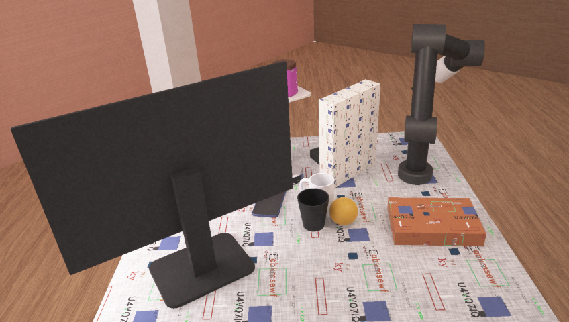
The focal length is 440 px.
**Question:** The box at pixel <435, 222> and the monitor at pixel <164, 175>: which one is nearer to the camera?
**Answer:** monitor

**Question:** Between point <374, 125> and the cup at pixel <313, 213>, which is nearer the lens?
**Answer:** cup at pixel <313, 213>

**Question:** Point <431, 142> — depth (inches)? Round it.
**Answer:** 49

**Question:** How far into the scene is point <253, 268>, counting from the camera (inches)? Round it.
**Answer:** 41

